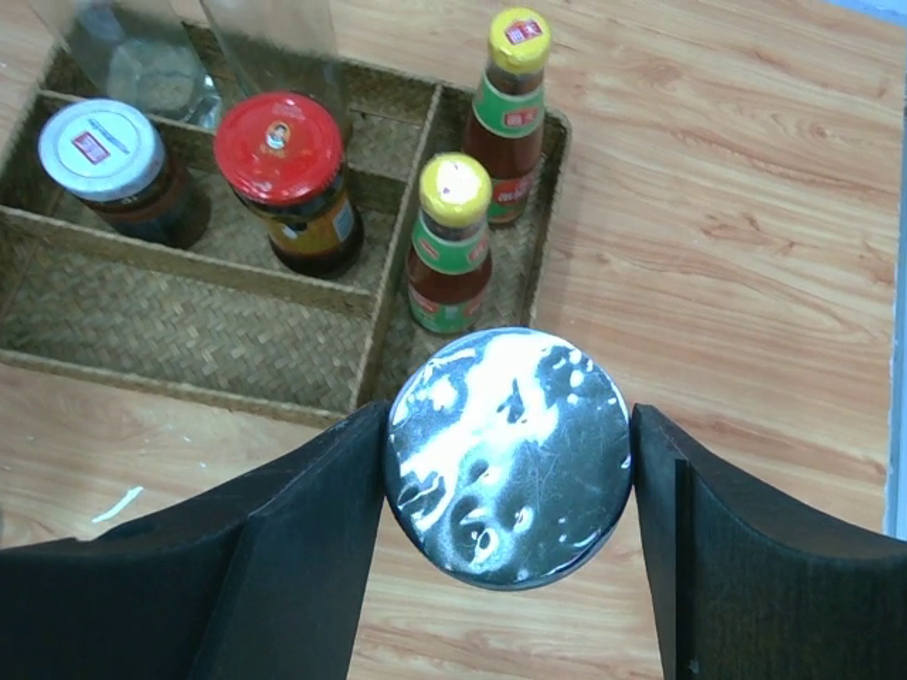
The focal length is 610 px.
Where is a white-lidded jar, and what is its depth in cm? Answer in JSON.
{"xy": [108, 159], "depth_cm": 35.0}
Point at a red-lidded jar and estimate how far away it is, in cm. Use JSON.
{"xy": [278, 142], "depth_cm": 32.6}
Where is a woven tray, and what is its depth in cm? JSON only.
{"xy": [203, 326], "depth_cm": 42.9}
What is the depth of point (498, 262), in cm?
47.6
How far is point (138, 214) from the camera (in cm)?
37.7
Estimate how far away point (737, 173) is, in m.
0.534
